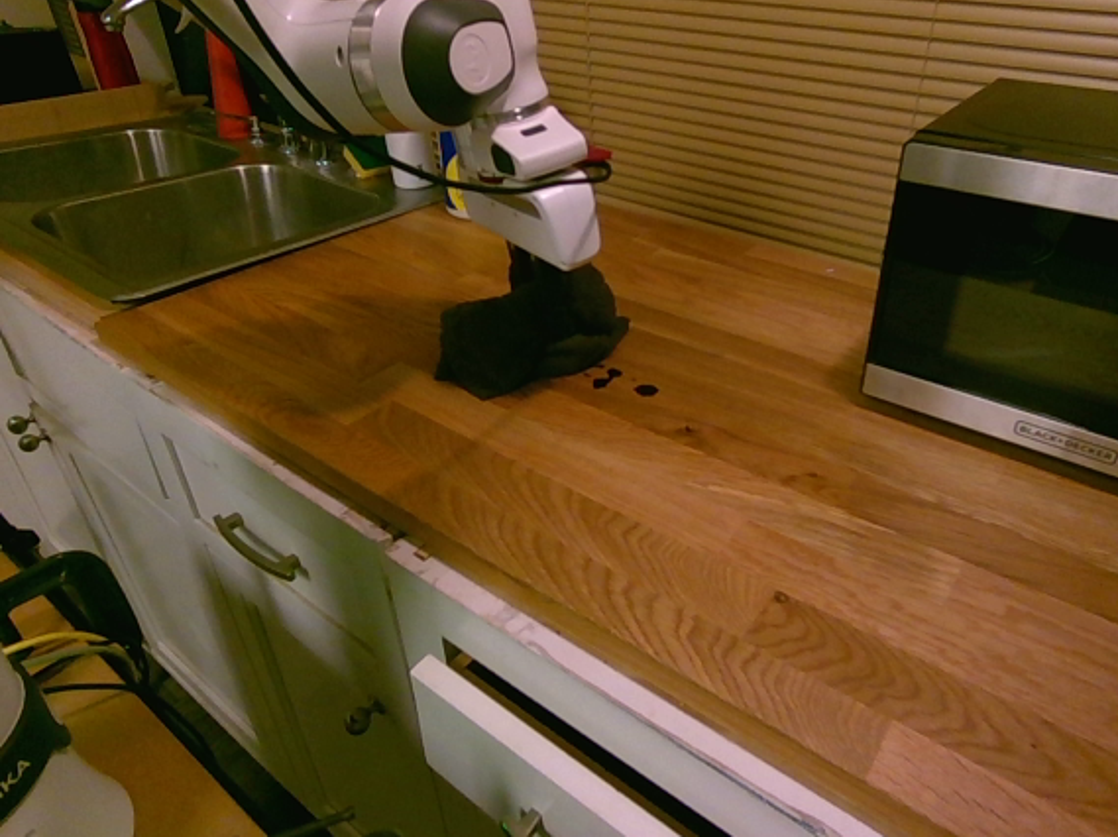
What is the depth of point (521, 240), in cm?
68.0
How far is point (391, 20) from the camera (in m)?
0.503
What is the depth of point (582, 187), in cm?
61.2
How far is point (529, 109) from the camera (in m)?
0.618
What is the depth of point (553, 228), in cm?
60.7
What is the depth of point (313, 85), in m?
0.544
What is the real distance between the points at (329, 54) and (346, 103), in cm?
3.3
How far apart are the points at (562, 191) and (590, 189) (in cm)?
2.4
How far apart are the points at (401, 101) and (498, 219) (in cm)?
19.4
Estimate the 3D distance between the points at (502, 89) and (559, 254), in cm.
13.1
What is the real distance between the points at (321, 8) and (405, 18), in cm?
8.9
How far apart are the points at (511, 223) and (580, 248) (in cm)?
9.4
